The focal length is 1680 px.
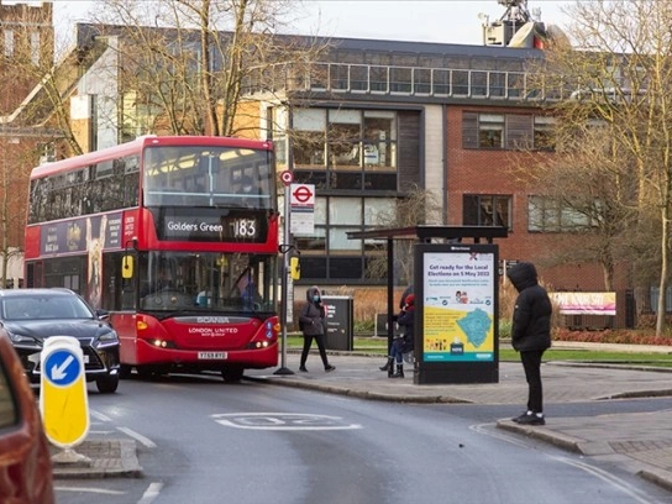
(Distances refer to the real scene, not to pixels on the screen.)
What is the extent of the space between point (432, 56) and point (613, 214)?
49.8 feet

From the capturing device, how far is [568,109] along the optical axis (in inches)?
2082

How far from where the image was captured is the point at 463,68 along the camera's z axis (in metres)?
69.0

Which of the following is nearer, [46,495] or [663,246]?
[46,495]

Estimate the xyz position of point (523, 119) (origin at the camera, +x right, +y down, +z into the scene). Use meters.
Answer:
(7.62, -5.41, 68.78)

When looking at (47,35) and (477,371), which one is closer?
(477,371)

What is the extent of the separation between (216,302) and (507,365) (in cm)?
796

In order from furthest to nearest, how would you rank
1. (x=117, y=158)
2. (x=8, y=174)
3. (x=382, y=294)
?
(x=8, y=174)
(x=382, y=294)
(x=117, y=158)

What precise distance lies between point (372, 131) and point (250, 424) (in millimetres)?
48139

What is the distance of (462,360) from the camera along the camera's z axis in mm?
26168

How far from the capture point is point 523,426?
60.1 ft

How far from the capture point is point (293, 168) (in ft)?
214

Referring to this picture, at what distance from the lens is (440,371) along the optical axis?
26.0 metres

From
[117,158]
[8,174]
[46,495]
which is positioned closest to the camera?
[46,495]

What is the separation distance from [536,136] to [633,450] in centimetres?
5302

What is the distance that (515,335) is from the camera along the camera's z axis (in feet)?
62.0

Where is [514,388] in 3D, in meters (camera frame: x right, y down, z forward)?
(2.72, 2.08, 25.73)

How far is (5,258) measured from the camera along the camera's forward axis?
75.3 meters

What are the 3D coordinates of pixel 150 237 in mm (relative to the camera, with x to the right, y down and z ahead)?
(-3178, -243, 28693)

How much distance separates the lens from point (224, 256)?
29022mm

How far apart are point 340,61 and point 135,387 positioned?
41044 millimetres

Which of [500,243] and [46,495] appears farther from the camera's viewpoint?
[500,243]

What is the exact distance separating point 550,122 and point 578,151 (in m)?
9.35
